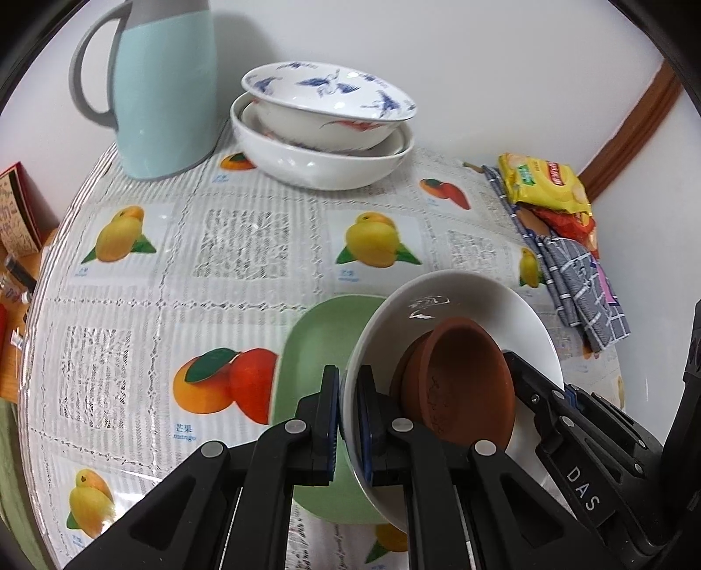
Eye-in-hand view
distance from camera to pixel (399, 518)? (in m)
approximately 0.073 m
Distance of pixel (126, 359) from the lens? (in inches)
approximately 5.7 in
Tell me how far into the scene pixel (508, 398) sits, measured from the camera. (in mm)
approximately 112 mm
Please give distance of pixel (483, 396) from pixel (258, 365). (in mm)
approximately 141 mm
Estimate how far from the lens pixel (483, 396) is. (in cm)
approximately 12.0 cm
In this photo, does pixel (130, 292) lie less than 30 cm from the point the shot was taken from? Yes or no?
yes
